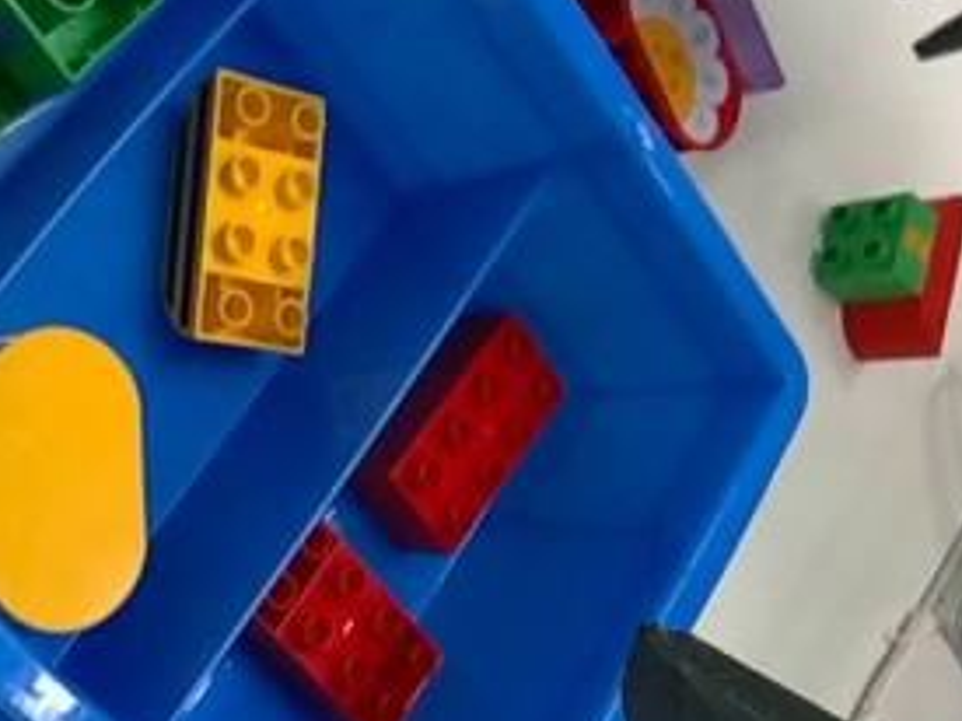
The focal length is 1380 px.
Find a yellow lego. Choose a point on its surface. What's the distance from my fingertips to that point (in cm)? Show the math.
Where the fingertips would meet: at (227, 659), depth ~ 14.9 cm
Yellow lego: at (22, 442), depth ~ 28.0 cm
Ahead = object depth - fingertip depth = 28.0 - 14.9 = 13.1 cm
Right of the fingertips ~ -4.8 cm
Down from the fingertips ~ -2.8 cm
Straight-line distance = sqrt(ahead**2 + right**2 + down**2) = sqrt(13.1**2 + (-4.8)**2 + (-2.8)**2) = 14.2 cm
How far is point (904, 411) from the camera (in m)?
0.534
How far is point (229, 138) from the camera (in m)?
0.324
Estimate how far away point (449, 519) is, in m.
0.364
